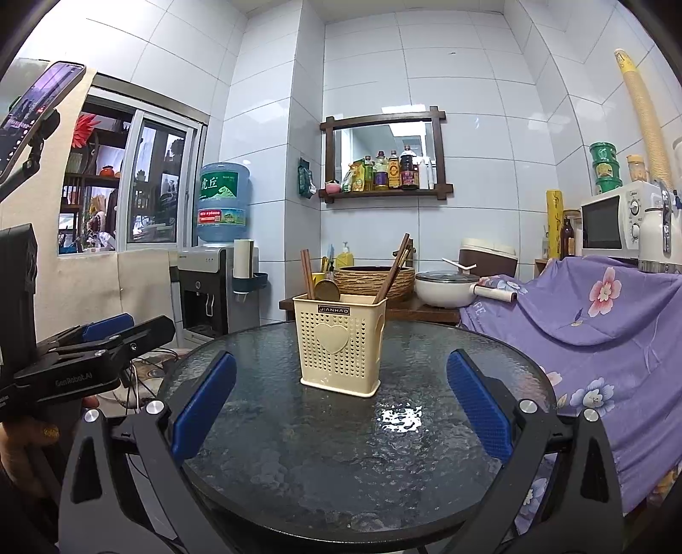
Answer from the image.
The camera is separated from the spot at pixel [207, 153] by 1.27 m.
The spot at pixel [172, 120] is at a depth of 0.99 m.
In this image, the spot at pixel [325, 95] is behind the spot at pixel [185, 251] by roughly 0.41 m.
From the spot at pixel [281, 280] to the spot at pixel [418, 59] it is 1.67 m.
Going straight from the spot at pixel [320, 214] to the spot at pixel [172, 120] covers 1.06 m.
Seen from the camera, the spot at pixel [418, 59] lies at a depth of 1.25 m.
